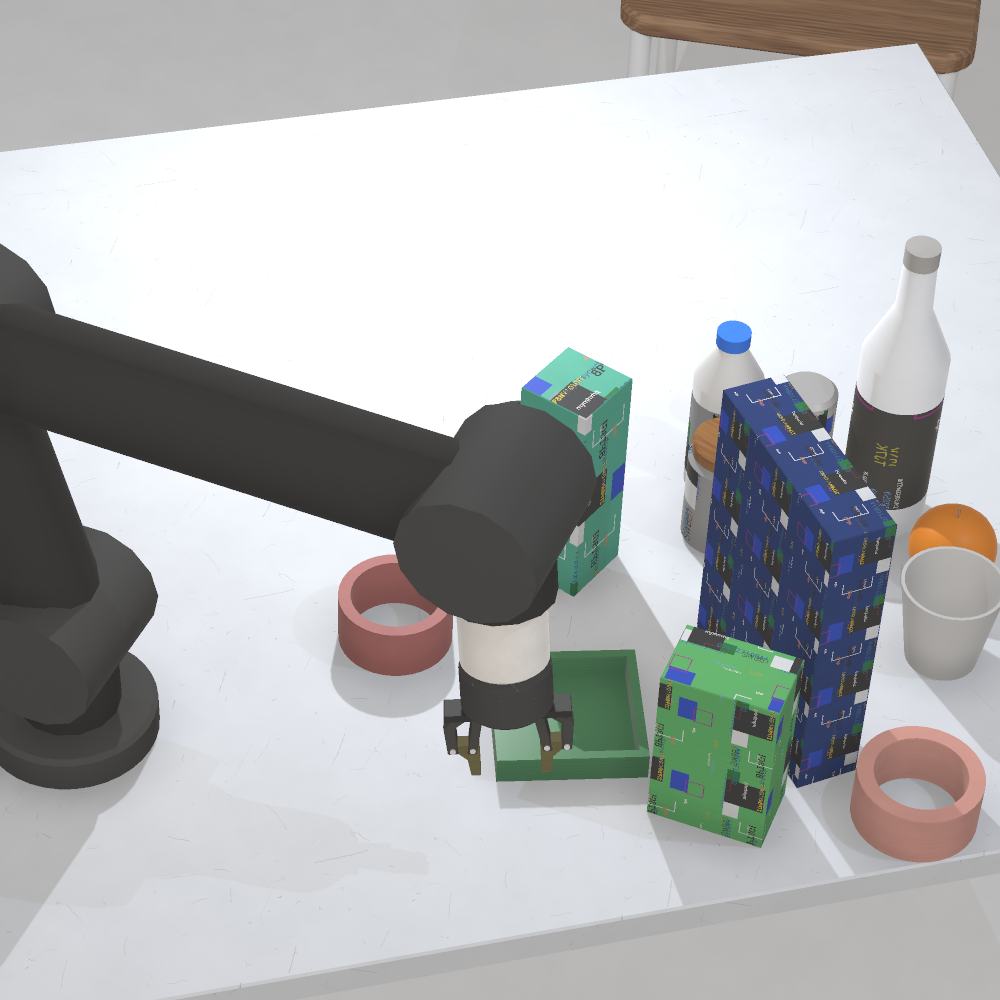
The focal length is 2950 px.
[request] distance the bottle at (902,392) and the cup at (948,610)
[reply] roughly 0.6 ft
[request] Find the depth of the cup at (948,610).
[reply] roughly 8.2 ft
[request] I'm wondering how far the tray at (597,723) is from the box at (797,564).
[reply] roughly 0.8 ft
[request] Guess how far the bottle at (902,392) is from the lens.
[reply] roughly 8.2 ft
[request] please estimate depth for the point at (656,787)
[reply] roughly 7.7 ft
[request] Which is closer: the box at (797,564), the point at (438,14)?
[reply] the box at (797,564)
